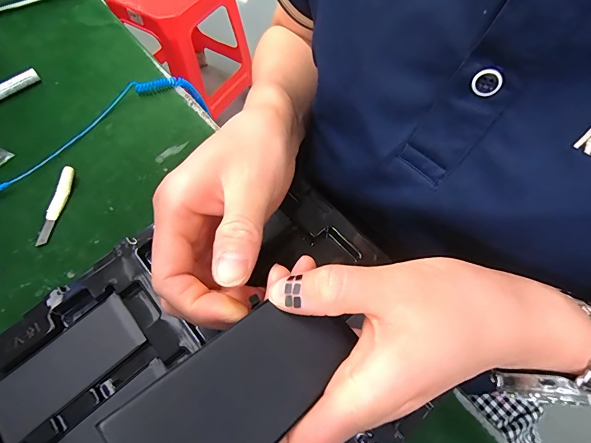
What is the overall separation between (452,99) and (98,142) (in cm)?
37.8

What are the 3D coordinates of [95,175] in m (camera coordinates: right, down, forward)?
(-0.218, -0.050, 0.386)

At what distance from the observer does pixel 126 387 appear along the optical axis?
0.23 metres

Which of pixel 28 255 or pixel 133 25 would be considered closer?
pixel 28 255

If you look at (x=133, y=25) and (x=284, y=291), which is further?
(x=133, y=25)

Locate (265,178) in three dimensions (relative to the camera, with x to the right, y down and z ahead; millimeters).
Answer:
(-15, -21, 183)

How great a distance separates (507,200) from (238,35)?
4.178ft

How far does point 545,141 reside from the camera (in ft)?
0.54

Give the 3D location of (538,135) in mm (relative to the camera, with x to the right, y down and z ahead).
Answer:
(106, -37, 165)

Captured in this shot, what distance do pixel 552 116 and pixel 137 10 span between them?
1.16 m

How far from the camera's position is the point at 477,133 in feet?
0.59

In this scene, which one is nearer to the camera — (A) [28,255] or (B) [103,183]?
(A) [28,255]

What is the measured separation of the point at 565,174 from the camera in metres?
0.16

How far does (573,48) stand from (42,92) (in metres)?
0.53

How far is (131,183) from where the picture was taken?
38.2 centimetres

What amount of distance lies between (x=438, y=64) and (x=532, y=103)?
44 mm

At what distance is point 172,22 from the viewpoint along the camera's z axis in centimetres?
99.7

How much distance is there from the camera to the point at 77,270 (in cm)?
33.9

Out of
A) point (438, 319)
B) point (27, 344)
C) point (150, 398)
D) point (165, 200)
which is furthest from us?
point (27, 344)

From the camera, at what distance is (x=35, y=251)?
0.34 metres

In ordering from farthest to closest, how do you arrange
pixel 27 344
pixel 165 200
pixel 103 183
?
1. pixel 103 183
2. pixel 27 344
3. pixel 165 200

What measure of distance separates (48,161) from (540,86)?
0.44m

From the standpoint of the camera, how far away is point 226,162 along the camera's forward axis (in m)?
0.18
